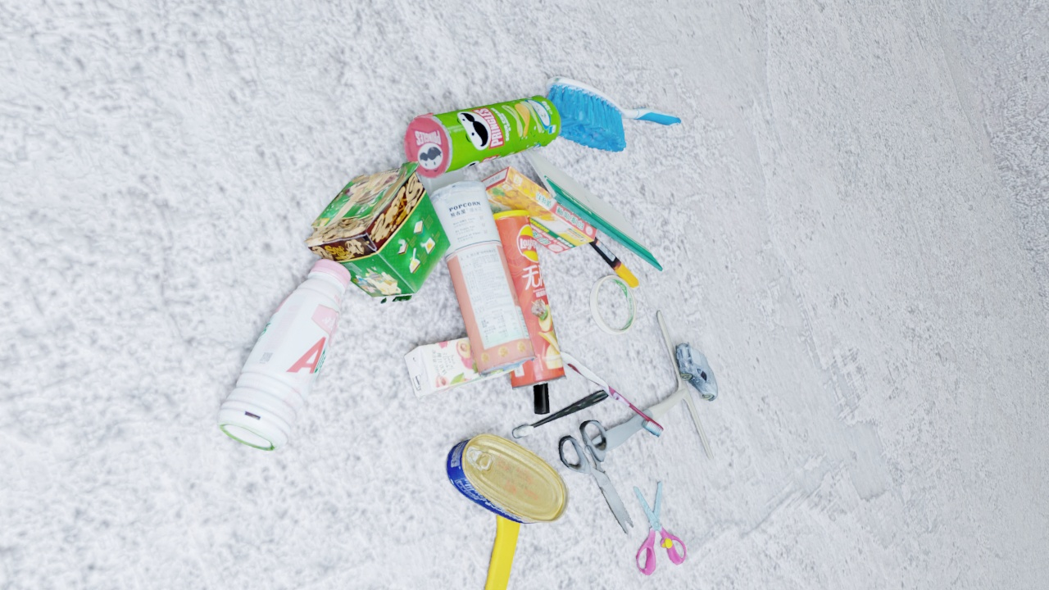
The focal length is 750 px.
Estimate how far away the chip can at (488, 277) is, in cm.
85.7
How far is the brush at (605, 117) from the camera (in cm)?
115.0
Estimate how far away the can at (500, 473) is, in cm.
87.0
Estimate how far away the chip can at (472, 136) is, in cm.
93.4
